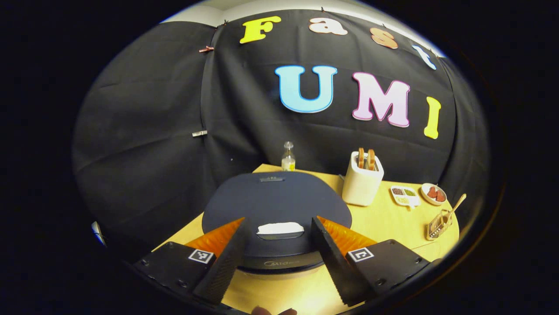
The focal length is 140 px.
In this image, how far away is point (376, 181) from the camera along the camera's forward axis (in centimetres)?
39.6

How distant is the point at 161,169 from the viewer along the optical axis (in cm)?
55.6

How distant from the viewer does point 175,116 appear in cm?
60.1

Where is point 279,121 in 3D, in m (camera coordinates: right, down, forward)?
(-0.004, -0.244, 0.741)

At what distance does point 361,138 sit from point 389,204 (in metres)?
0.41

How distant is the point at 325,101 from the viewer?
0.63 meters

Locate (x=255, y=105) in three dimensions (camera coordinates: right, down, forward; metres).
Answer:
(-0.139, -0.356, 0.738)

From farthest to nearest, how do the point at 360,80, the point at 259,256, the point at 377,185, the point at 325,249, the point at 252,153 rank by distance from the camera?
the point at 252,153, the point at 360,80, the point at 377,185, the point at 259,256, the point at 325,249

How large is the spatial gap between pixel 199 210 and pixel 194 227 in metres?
0.57

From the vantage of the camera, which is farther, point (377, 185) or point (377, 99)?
point (377, 99)

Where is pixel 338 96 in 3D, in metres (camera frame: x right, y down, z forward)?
(0.296, -0.369, 0.600)

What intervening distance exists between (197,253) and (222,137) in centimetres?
90.0

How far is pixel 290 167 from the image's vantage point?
2.142 feet

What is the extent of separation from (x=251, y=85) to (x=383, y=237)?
1.00 metres

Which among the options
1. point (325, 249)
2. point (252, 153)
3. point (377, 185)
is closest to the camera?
point (325, 249)

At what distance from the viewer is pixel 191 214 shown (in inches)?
29.44

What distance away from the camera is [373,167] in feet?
1.39

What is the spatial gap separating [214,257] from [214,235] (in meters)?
0.04

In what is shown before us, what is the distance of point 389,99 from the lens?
500 millimetres

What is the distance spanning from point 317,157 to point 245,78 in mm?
683

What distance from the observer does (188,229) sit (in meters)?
0.34

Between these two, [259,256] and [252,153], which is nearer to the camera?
[259,256]

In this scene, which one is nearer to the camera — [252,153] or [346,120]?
[346,120]
